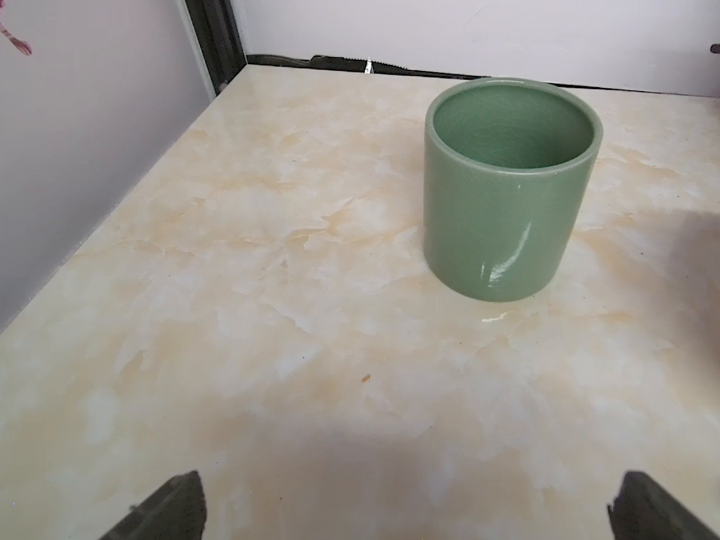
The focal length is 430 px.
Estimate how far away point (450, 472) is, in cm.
17.2
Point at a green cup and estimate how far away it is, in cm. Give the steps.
Location: (509, 197)
Endpoints: (423, 189), (585, 191)
Span in the image = sqrt((585 - 423)^2 + (191 - 189)^2) = 162 px
True span ≈ 7.3 cm
Depth = focal length * true span / span in the image = 430 * 7.3 / 162 = 19.4 cm
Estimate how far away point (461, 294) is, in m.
0.231
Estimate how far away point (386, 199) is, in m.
0.283
